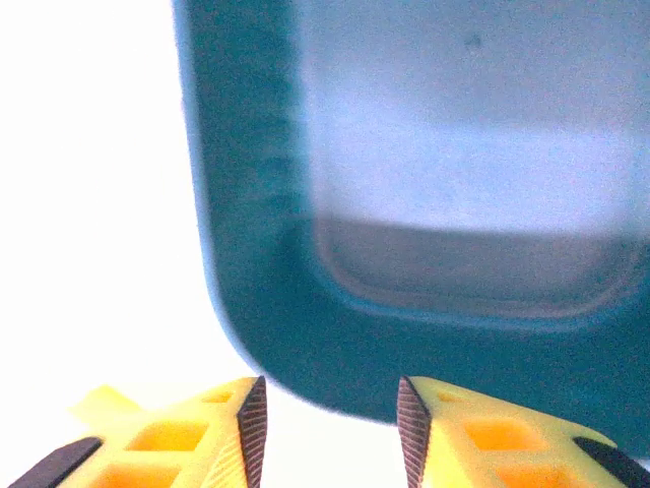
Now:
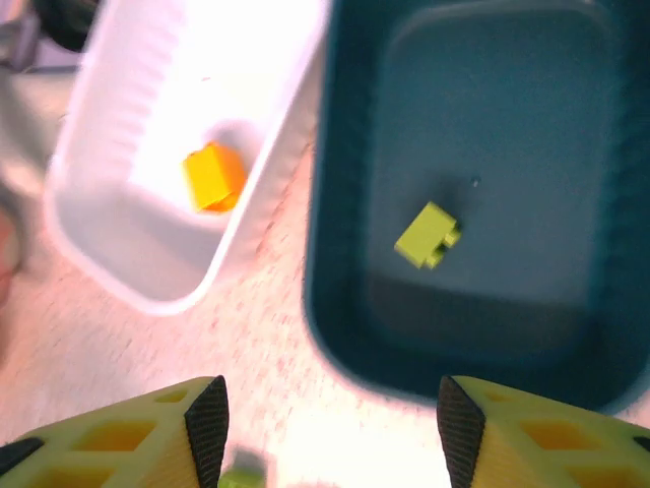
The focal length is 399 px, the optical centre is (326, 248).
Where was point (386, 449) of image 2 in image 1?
[369, 440]
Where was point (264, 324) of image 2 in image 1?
[188, 299]
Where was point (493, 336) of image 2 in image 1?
[506, 293]
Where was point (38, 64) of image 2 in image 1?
out of view
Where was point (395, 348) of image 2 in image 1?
[366, 322]
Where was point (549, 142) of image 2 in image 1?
out of view
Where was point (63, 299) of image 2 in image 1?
out of view
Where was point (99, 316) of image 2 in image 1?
out of view
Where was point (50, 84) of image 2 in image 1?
out of view
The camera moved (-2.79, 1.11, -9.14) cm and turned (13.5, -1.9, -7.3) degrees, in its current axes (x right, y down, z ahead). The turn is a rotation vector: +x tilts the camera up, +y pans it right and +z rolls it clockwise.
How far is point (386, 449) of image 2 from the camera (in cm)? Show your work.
In image 1: (369, 440)
Lens distortion: small
Corrected for the turn = (369, 440) rotated by (-13.5, 1.9, 7.3) degrees = (355, 580)
Disparity in y = 580 - 449 = 131 px
Pixels from centre = 580 - 248 = 332 px
Depth = (focal length · move down - pixels from centre · move ahead) / disparity = (399 · 1.11 - 332 · (-9.14)) / 131 = (442.89 - (-3034.48)) / 131 = 3477.37 / 131 = 26.5 cm
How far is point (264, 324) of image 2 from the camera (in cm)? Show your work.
In image 1: (188, 299)
Lens distortion: small
Corrected for the turn = (188, 299) rotated by (-13.5, 1.9, 7.3) degrees = (184, 379)
Disparity in x = 184 - 264 = -80 px
Pixels from centre = 184 - 326 = -142 px
Depth = (focal length · move right - pixels from centre · move ahead) / disparity = (399 · (-2.79) - (-142) · (-9.14)) / (-80) = (-1113.21 - 1297.88) / (-80) = -2411.09 / (-80) = 30.1 cm
